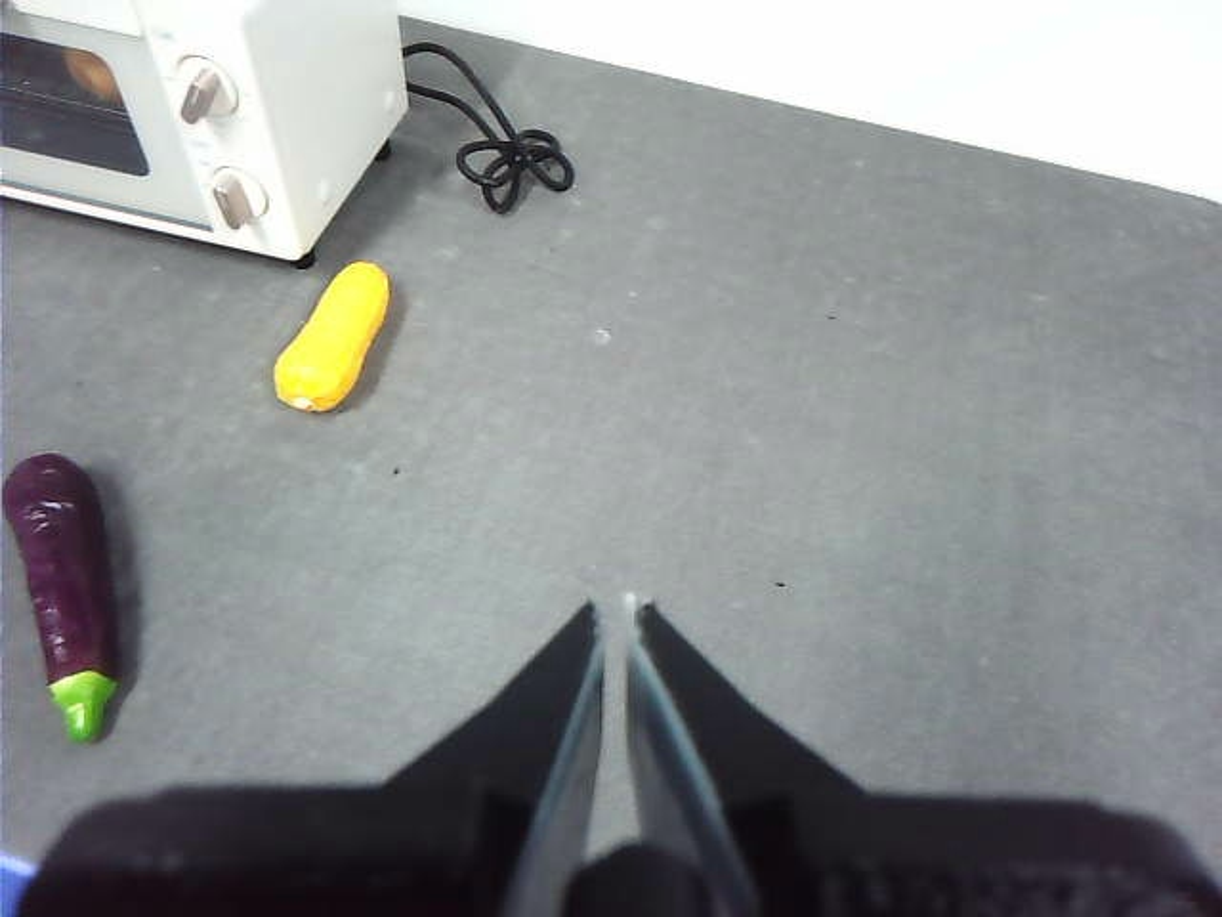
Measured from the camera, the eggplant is 456 mm away.
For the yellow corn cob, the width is 41 mm.
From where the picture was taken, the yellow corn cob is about 533 mm away.
